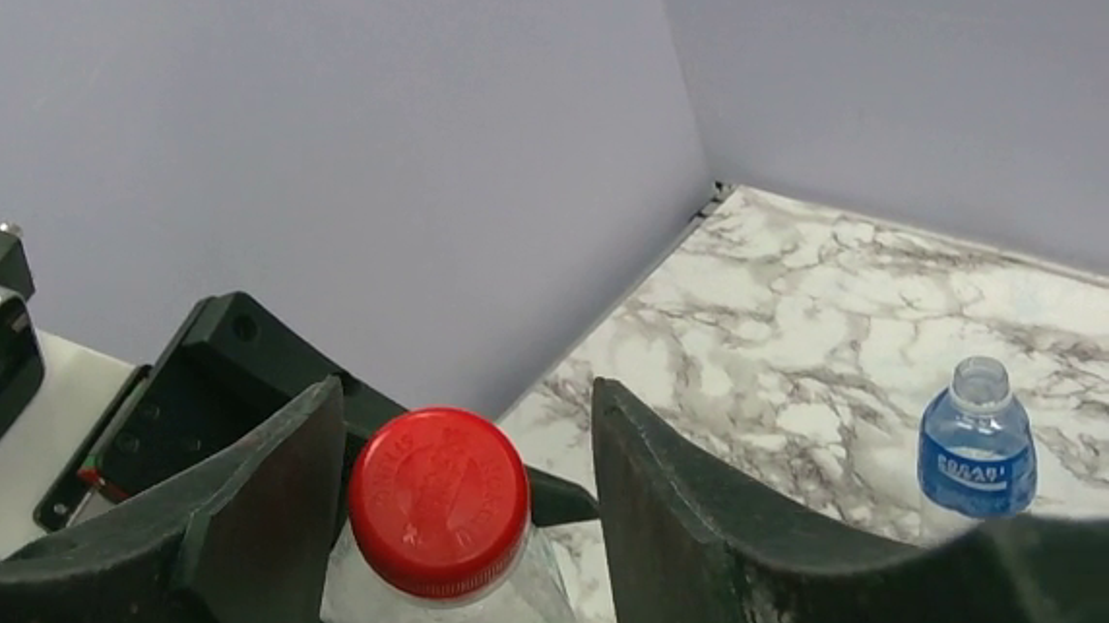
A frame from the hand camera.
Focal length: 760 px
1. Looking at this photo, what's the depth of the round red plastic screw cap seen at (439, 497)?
13.0 centimeters
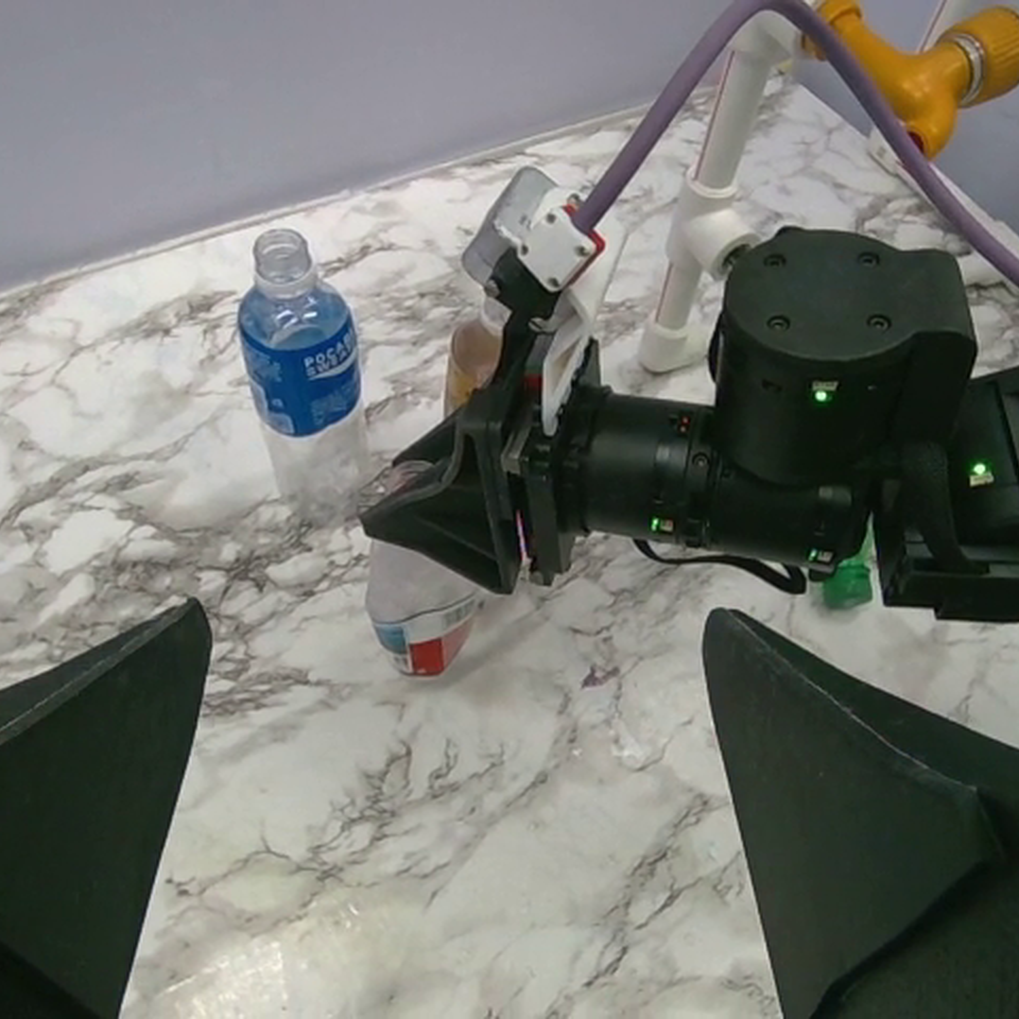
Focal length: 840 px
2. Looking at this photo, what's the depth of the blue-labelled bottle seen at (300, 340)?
43.6 centimeters
